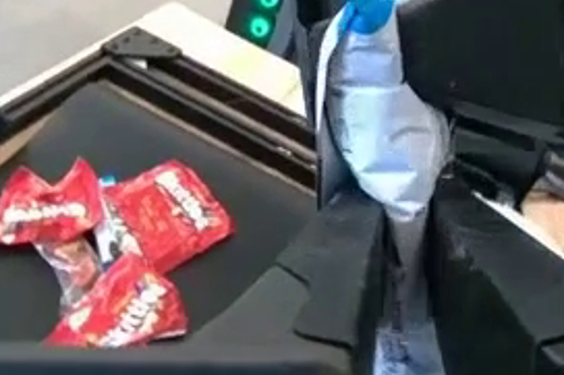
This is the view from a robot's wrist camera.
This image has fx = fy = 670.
Quick one: is the red pack at [168, 210] under 20cm wide? Answer: yes
